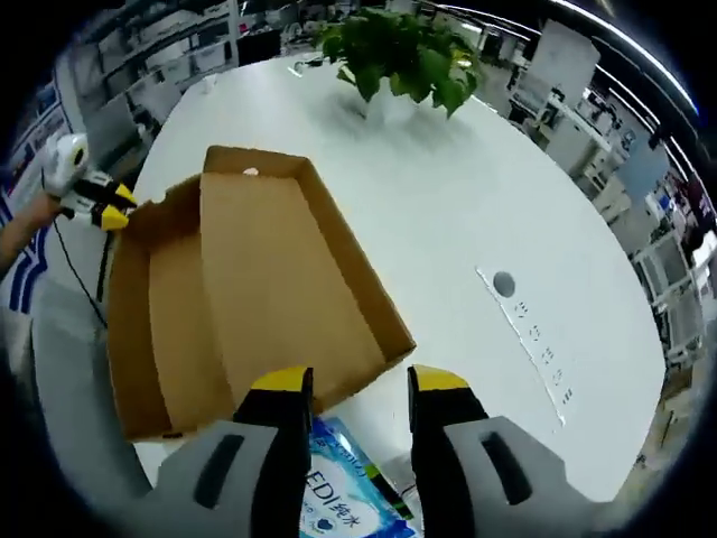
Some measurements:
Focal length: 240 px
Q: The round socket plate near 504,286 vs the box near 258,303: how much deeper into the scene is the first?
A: 3.8 inches
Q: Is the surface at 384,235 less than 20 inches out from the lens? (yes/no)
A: Yes
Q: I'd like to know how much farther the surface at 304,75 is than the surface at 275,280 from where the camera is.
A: 19.1 inches
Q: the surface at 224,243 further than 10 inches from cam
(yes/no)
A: No
